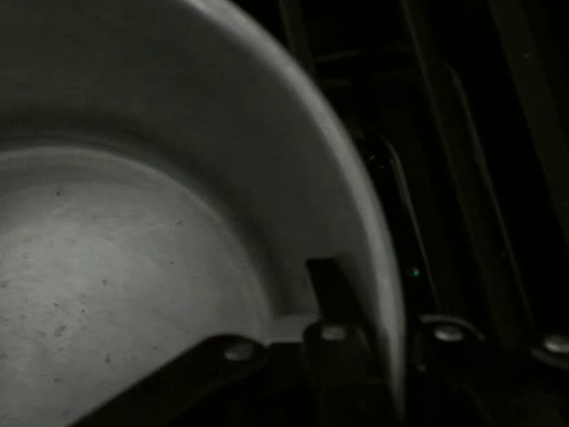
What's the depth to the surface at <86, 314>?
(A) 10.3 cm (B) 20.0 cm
B
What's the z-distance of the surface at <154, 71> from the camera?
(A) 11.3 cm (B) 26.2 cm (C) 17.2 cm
C
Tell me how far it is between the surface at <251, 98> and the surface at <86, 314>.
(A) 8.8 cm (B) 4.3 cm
A
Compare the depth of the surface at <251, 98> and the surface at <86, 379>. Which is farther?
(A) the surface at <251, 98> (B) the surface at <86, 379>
B
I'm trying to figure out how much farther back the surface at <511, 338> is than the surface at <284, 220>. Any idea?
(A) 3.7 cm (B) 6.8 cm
B
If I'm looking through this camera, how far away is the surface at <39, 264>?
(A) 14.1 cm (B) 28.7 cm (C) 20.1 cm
C
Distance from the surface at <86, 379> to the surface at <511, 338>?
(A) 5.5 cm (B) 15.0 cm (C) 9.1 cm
B
